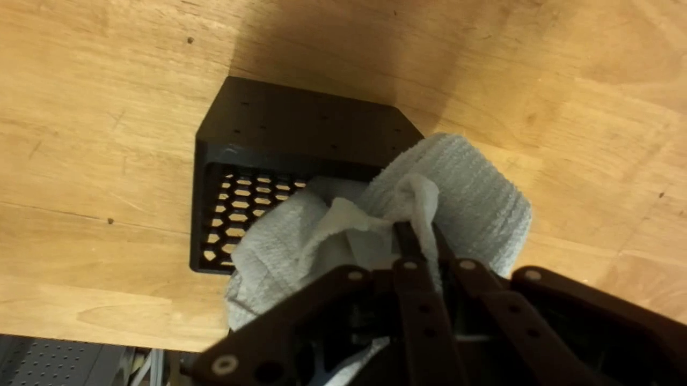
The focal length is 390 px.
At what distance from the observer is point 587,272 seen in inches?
17.84

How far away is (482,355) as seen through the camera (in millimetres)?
90

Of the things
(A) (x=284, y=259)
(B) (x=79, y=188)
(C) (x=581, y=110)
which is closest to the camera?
(A) (x=284, y=259)

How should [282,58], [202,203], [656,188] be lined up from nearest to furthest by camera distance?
[202,203] < [282,58] < [656,188]

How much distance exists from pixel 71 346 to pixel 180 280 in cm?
85.3

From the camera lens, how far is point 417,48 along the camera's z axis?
12.02 inches

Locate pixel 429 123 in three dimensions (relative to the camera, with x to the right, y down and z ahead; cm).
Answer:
(7.2, -6.2, 33.7)

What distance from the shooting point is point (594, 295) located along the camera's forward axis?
0.110 meters

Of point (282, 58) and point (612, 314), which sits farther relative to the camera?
point (282, 58)

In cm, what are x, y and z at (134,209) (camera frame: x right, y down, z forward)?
(-17.8, 1.2, 33.4)

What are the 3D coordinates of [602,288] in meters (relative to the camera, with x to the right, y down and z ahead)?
(0.307, 0.112, 0.470)

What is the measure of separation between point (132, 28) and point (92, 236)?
0.181 m

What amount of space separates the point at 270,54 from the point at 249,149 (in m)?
0.132

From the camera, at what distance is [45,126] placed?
0.292m

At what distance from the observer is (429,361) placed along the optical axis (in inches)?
3.06

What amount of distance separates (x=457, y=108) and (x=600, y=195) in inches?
7.63

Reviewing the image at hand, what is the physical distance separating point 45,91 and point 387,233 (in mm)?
274

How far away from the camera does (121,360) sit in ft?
3.433

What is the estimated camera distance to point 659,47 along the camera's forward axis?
13.15 inches

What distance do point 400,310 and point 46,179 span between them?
33.0 cm

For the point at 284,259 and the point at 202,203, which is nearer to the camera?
the point at 284,259

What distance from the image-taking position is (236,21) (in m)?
0.278

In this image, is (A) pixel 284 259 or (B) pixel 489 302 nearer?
(B) pixel 489 302
